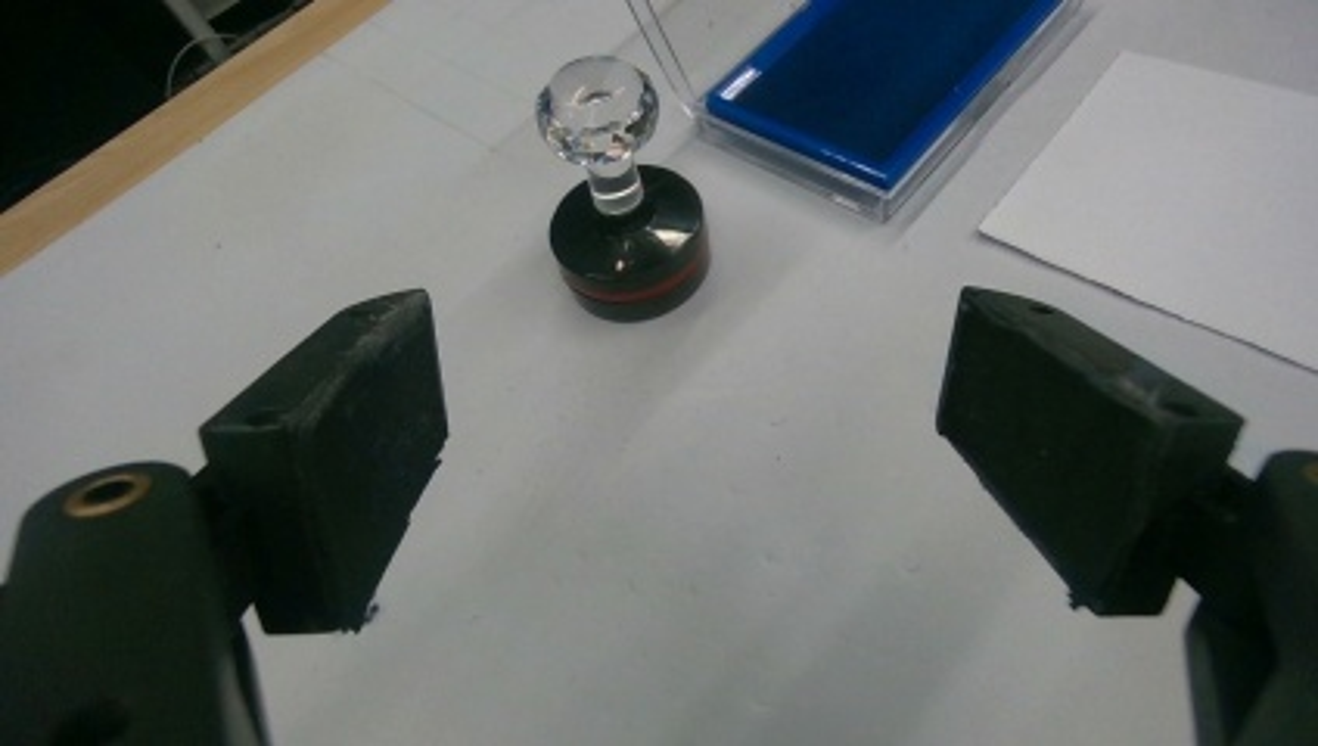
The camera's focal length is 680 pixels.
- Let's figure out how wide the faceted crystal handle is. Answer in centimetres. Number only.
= 3
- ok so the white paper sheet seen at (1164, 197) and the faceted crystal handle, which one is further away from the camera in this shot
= white paper sheet
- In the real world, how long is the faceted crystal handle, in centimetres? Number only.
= 5
